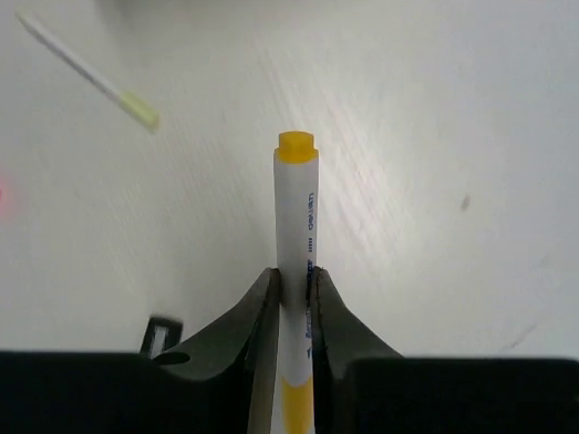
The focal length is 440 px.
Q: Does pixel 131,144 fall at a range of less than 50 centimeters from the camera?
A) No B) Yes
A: B
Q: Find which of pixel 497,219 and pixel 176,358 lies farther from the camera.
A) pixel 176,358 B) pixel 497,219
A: B
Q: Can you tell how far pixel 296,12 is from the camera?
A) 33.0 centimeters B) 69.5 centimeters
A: A
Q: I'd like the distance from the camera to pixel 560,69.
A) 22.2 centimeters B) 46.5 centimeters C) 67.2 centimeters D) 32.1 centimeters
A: D
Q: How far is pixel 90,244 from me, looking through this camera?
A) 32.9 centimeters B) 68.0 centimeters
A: A
